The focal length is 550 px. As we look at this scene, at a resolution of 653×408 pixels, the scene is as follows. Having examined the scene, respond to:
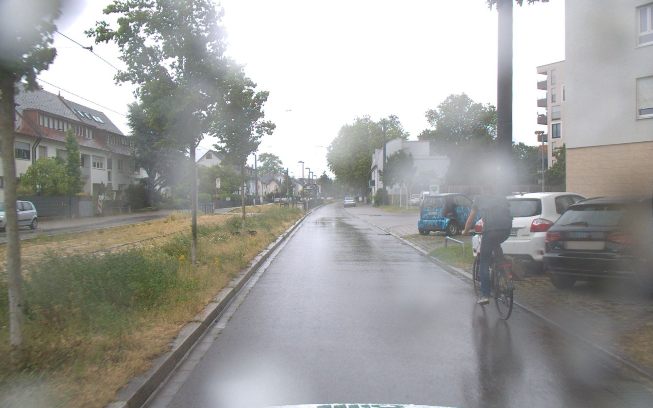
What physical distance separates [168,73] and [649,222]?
8786 mm

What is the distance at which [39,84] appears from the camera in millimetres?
4343

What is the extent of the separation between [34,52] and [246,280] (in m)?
6.13

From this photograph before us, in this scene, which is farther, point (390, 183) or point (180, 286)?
point (390, 183)

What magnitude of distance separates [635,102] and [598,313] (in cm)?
1733

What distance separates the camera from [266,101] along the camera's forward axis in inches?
691

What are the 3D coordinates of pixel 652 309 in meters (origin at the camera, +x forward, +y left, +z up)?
(7.25, -4.23, -1.37)

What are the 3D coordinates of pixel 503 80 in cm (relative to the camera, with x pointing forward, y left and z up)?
(1494, -468, 312)

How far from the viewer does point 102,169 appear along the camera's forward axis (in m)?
60.2

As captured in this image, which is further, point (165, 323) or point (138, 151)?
point (138, 151)

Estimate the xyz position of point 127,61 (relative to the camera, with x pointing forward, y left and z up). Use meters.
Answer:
(10.30, 3.84, 2.50)

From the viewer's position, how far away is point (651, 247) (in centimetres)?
772

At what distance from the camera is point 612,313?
708 cm

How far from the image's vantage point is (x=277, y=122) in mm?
17236

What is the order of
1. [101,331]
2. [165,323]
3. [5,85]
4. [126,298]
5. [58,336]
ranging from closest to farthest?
[5,85], [58,336], [101,331], [165,323], [126,298]

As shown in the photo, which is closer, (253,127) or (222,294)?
(222,294)

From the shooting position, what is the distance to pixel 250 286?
9138 millimetres

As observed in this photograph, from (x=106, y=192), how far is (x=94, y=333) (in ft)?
168

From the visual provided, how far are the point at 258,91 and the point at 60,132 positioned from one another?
40.7 metres

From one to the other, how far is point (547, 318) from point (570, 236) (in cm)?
172

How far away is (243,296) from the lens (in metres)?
8.39

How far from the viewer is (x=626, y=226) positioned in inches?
309

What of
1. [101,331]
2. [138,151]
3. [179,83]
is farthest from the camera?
[138,151]
